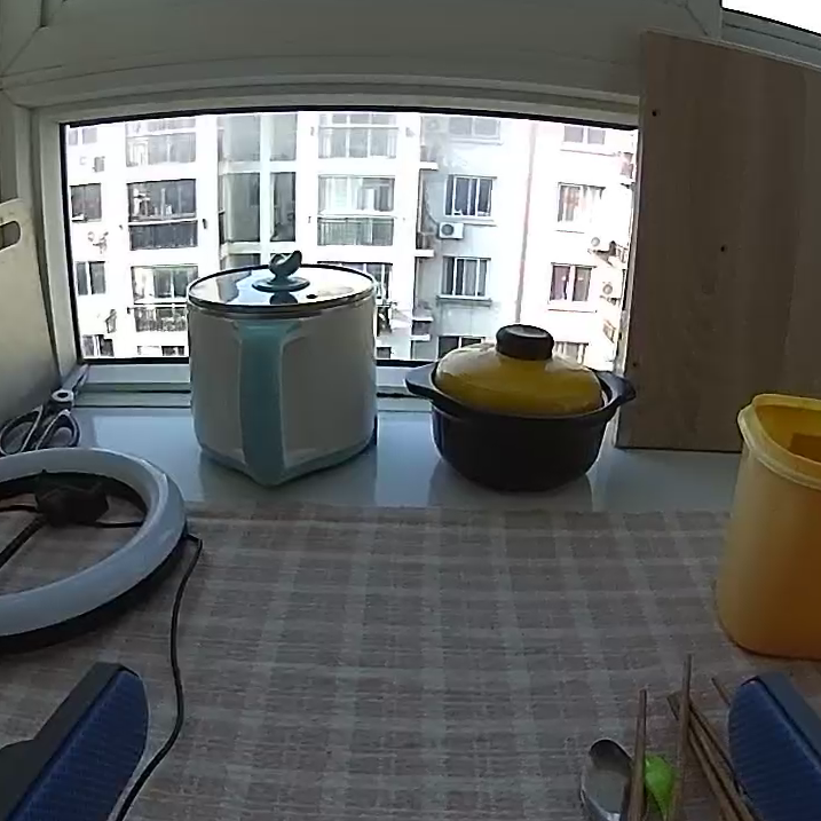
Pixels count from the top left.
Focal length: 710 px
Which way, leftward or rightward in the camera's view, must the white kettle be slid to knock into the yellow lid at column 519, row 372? rightward
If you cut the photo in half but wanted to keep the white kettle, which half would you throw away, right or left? right
